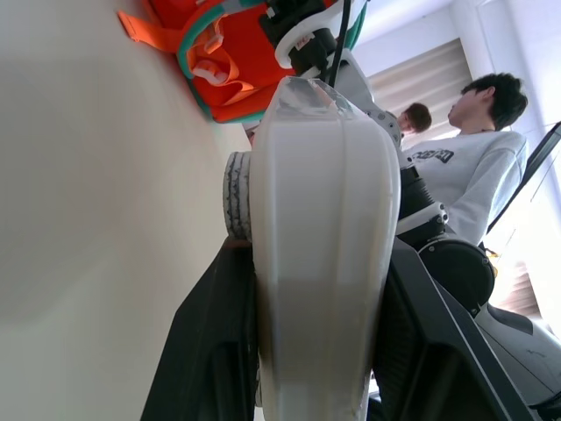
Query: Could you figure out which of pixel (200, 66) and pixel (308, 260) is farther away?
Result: pixel (200, 66)
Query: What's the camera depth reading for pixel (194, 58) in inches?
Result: about 14 inches
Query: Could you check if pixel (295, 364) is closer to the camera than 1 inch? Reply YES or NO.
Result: NO
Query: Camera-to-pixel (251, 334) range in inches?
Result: about 2 inches
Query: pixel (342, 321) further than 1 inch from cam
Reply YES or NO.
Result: YES
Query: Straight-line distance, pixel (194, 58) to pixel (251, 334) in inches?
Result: about 14 inches
